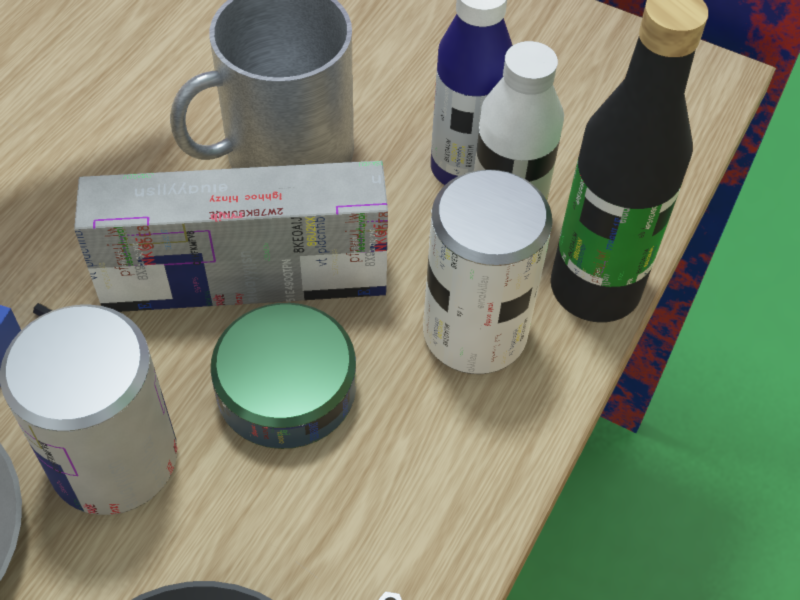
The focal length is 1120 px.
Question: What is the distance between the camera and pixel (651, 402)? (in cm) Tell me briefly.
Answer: About 140.4 centimetres from the camera.

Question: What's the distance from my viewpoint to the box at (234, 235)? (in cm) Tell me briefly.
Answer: Close to 65.6 centimetres.

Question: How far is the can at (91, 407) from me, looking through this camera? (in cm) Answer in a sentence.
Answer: I'd say 54.8 centimetres.

